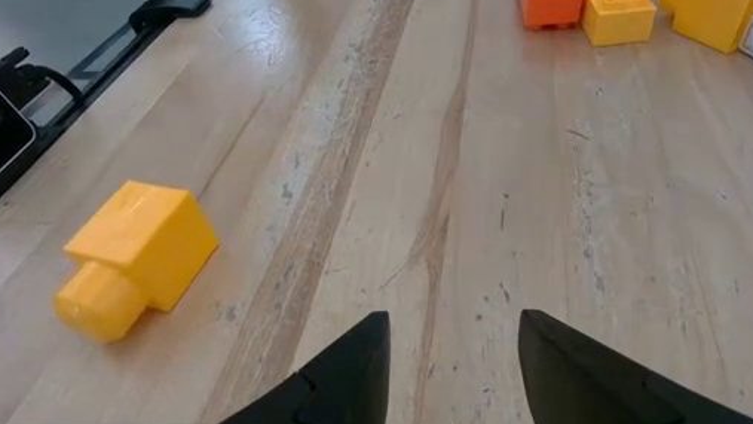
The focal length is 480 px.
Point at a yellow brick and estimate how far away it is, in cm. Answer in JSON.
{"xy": [141, 246], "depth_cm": 17.0}
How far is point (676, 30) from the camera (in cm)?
28.1
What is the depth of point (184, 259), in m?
0.189
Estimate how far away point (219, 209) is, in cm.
22.3
